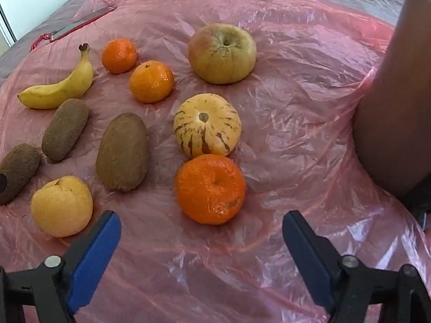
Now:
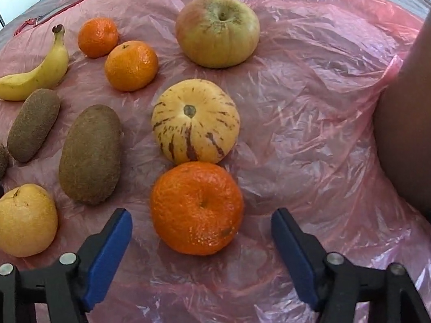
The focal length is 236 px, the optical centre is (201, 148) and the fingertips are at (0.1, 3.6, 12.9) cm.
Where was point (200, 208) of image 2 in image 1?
[214, 185]
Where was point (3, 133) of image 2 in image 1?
[33, 136]
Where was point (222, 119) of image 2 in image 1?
[228, 123]
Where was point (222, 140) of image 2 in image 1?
[228, 138]
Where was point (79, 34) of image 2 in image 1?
[103, 52]
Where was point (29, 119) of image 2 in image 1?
[64, 124]
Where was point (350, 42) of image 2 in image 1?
[333, 59]
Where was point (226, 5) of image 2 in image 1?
[229, 32]
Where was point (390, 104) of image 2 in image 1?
[364, 109]
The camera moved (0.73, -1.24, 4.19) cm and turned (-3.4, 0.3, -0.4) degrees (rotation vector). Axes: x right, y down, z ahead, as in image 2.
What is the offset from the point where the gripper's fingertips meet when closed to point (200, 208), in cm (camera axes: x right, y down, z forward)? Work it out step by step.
Same point in image 1: (214, 185)
Lens distortion: small
Corrected for the turn = (214, 185) rotated by (3.4, -0.3, 0.4) degrees = (212, 171)
Shift in y = 171 - 208 = -37 px
Pixels from centre = 171 - 148 = 23 px
Depth = (focal length * move down - pixels from centre * move ahead) / shift = (236 * (-1.24) - 23 * 4.19) / (-37) = (-292.64 - 96.37) / (-37) = -389.01 / (-37) = 10.5 cm
Right of the camera = (x - centre x) * depth / focal length = (200 - 201) * 10.5 / 236 = 0.0 cm
Down from the camera = (y - centre y) * depth / focal length = (208 - 148) * 10.5 / 236 = 2.7 cm
Offset = (right, down, depth) - fingertips = (0.0, 2.7, 10.5) - (0.1, 3.6, 12.9) = (-0.1, -0.9, -2.4) cm
Between the fingers? maybe
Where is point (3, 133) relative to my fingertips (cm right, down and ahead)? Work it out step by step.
Same point in image 1: (33, 136)
Lens distortion: too large to triangulate
Estimated depth: about 17.2 cm
Right of the camera: about -19.7 cm
Down from the camera: about -1.5 cm
Offset = (right, down, depth) - fingertips = (-19.7, -1.5, 17.2) - (0.1, 3.6, 12.9) = (-19.8, -5.1, 4.3) cm
Between the fingers? no
